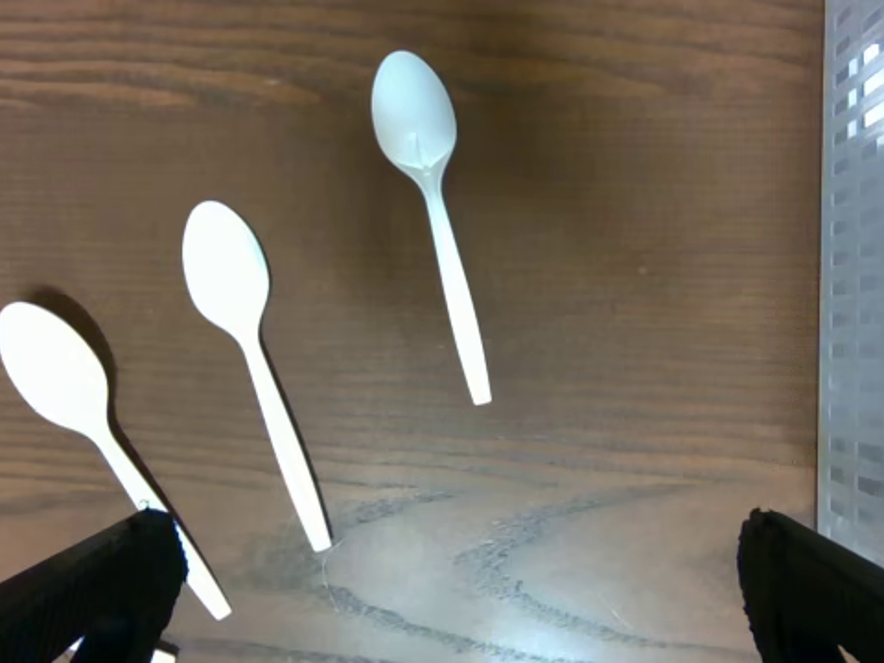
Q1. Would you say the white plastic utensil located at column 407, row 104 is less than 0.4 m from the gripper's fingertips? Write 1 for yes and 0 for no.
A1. 1

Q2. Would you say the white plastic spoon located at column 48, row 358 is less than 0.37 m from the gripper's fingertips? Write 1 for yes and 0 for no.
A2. 1

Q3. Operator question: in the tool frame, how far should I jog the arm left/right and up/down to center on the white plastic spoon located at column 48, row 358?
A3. 0.182 m left / 0.056 m down

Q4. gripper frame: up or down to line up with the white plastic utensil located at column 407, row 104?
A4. up

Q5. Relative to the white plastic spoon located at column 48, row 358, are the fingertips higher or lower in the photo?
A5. lower

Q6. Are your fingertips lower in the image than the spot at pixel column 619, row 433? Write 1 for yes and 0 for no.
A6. 1

